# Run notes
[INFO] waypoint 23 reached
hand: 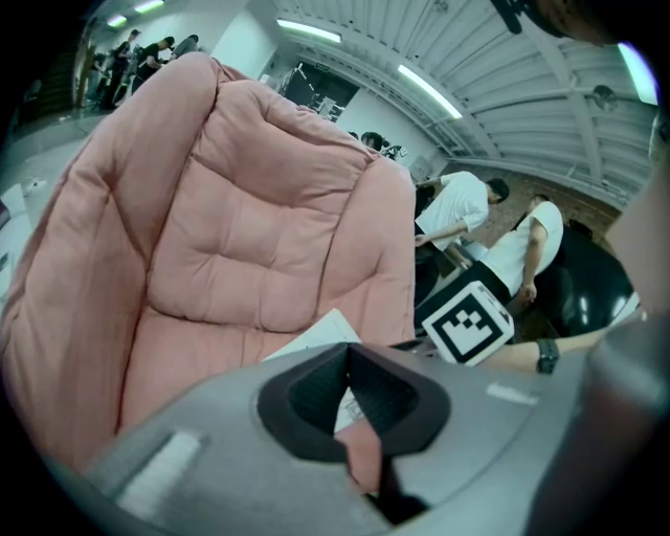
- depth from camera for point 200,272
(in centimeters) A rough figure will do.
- 24 cm
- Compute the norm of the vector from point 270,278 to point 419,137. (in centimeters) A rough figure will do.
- 465 cm
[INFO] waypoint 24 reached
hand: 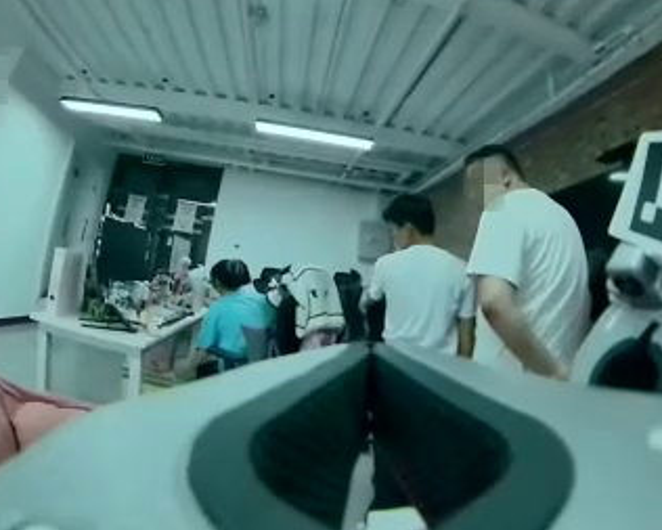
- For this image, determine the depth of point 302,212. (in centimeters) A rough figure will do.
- 420 cm
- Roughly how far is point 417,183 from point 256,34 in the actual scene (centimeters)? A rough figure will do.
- 288 cm
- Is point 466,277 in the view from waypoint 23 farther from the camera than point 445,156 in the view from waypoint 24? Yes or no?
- no
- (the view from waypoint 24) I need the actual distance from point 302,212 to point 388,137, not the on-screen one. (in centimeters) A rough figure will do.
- 154 cm
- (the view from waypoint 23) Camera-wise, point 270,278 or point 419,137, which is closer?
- point 270,278
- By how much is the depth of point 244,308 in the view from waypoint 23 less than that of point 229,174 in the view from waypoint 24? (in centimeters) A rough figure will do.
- 378 cm
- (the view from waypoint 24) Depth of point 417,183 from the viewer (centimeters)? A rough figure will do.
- 414 cm
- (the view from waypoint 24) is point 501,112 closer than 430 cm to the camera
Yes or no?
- yes
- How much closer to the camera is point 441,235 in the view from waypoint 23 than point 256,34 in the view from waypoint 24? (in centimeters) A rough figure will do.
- 103 cm
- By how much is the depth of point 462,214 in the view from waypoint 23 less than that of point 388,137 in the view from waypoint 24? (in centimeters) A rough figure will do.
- 244 cm
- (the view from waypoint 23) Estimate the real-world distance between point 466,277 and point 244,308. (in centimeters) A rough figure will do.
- 114 cm
